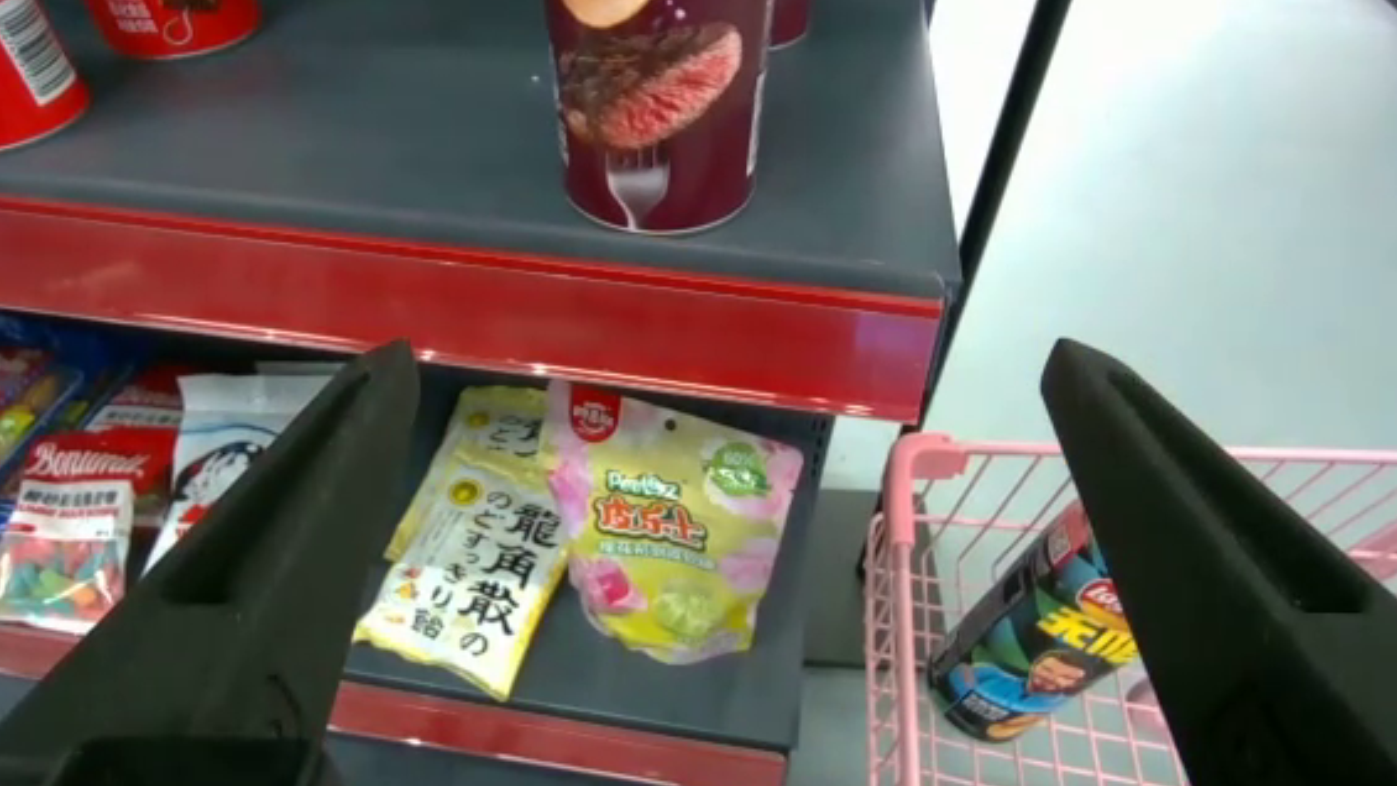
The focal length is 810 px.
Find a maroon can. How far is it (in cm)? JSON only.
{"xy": [658, 13], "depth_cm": 20.1}
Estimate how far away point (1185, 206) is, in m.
2.039
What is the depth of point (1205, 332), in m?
1.794
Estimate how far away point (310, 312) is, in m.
0.267
